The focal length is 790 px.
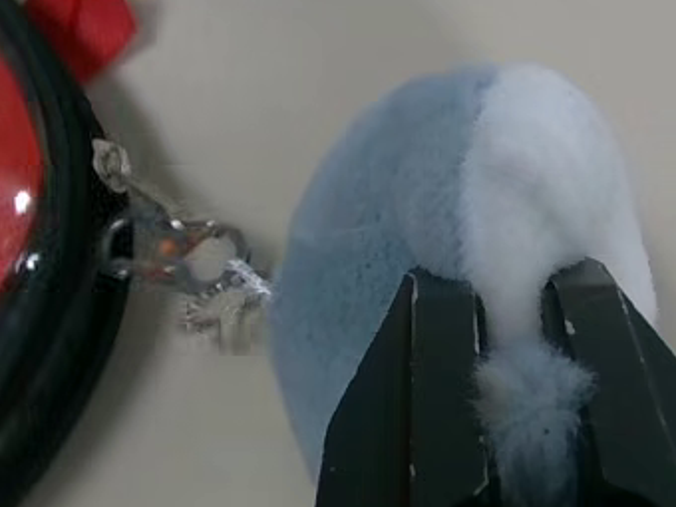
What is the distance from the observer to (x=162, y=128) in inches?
7.25

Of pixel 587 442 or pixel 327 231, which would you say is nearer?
pixel 587 442

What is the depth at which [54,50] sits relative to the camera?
0.176 meters

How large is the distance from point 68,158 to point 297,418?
77 mm

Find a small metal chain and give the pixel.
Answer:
[183,269]

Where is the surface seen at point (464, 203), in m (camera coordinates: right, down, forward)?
(0.014, -0.006, 0.088)

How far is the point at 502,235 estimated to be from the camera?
8.6 centimetres

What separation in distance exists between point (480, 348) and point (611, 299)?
0.016 m

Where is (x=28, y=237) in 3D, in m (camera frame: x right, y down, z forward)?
(-0.060, -0.003, 0.158)

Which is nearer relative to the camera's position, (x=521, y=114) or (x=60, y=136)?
(x=521, y=114)

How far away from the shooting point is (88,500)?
0.157m

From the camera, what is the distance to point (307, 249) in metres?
0.113

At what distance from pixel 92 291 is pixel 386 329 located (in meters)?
0.094

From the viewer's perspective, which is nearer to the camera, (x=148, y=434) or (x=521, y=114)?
(x=521, y=114)

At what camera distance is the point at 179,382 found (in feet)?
0.542

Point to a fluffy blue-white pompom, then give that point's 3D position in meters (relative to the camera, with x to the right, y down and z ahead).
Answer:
[430, 177], at (0.011, -0.009, 0.093)

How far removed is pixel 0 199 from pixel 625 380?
132 millimetres

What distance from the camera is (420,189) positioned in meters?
0.094

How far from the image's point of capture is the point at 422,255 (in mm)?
90
